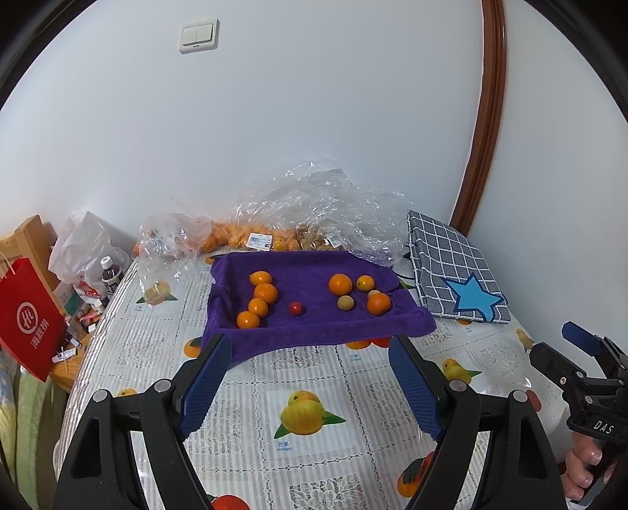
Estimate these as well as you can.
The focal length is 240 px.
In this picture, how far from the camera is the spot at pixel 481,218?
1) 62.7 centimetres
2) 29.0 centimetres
1)
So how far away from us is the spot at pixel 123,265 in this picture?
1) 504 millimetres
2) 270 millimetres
1)
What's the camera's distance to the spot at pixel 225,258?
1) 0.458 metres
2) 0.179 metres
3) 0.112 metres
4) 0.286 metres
1)
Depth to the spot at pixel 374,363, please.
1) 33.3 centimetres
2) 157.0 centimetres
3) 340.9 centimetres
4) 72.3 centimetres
1)
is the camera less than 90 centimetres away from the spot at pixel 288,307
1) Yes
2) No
1)
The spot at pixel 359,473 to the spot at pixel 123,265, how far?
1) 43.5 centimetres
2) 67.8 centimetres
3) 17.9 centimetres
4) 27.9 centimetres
2)
